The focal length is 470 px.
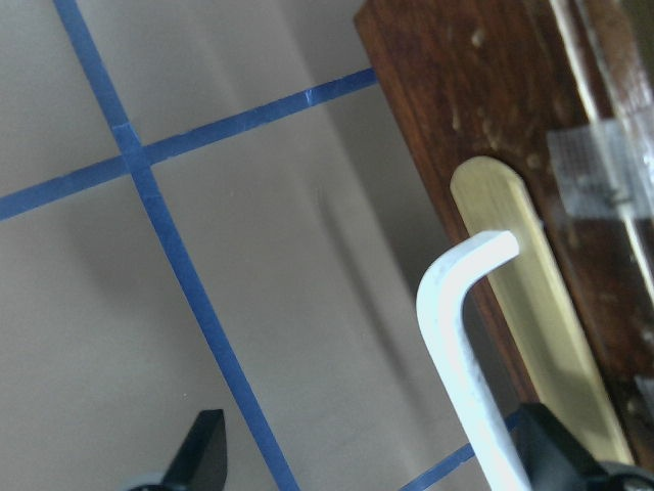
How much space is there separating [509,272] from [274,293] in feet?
0.45

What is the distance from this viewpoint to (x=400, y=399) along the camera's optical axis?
28.6cm

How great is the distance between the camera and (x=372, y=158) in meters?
0.28

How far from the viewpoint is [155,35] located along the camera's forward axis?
0.24 m

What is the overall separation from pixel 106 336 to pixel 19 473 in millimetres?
75

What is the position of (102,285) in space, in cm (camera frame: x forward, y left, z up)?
(23.7, 11.3, -1.9)

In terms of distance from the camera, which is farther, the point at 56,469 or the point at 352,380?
the point at 352,380

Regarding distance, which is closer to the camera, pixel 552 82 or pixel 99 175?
pixel 552 82

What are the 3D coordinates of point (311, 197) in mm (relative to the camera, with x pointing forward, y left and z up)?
(270, 11, 28)

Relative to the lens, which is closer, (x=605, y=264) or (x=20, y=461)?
(x=605, y=264)

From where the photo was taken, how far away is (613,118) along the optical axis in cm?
11.8

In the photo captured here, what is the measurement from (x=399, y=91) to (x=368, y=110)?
0.316 feet

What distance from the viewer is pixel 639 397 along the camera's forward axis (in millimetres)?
140

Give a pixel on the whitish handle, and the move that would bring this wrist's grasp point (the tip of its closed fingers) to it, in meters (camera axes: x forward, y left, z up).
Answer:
(455, 339), offset (-0.015, -0.026, 0.029)

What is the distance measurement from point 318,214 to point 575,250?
0.507 feet

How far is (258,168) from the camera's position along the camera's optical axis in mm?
260

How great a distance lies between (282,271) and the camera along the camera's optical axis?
0.26 meters

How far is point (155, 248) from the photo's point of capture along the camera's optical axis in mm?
244
